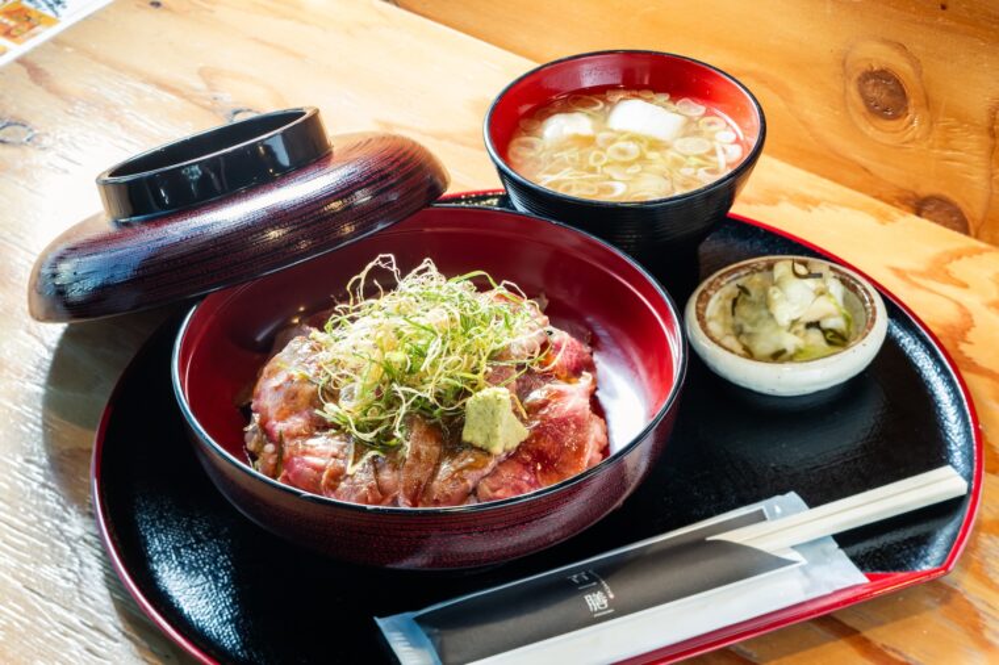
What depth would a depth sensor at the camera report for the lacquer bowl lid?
48.4 centimeters
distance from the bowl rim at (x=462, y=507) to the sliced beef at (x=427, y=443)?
4.7 centimeters
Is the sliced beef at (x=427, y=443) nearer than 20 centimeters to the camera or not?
No
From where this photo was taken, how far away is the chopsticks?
47.4 centimeters
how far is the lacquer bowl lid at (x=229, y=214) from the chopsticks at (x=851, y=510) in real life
21.7 centimeters
